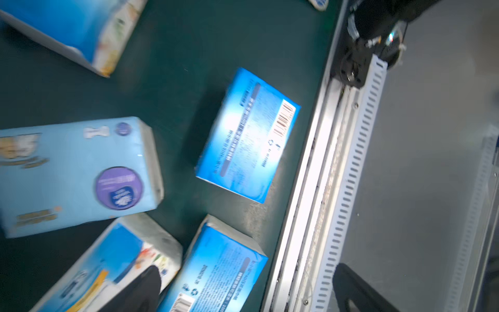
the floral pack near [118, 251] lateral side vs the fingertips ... left
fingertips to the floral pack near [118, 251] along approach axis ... 6 centimetres
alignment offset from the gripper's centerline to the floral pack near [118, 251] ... left 13 centimetres, down 7 centimetres
